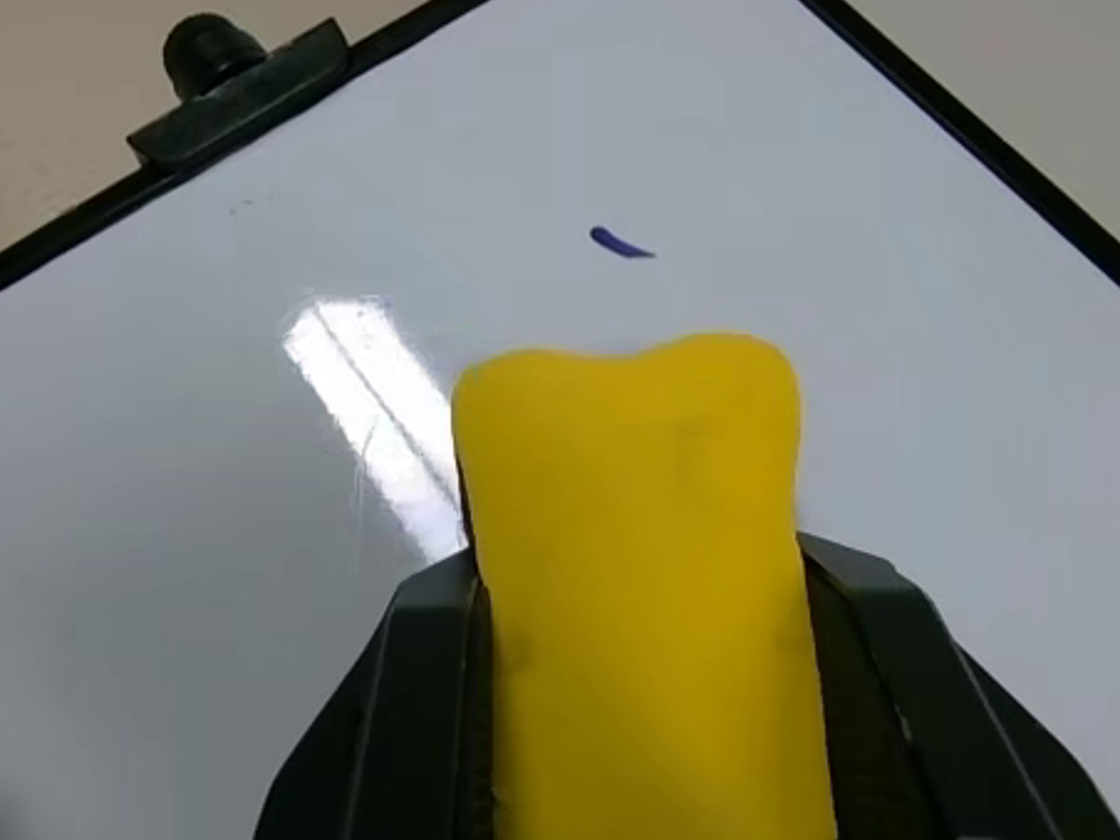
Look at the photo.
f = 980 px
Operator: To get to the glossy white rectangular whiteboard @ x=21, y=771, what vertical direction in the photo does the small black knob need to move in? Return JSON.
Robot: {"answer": "down"}
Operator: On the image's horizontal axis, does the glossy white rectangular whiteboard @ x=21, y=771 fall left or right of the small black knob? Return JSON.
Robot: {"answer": "left"}
